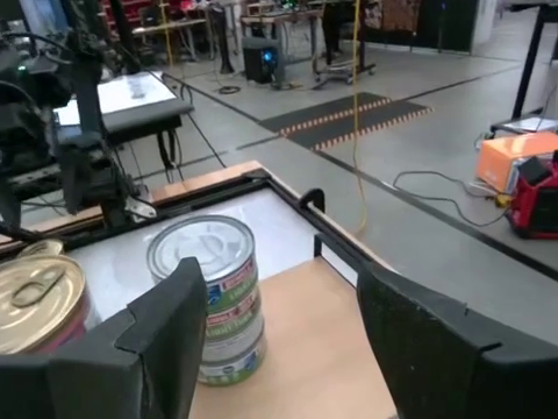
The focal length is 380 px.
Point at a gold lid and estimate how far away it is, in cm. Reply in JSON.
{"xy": [7, 309], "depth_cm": 20.9}
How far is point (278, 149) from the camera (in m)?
3.395
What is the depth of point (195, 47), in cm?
620.9
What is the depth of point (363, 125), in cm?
363.4
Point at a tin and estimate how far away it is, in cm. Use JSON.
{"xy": [212, 239], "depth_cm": 30.3}
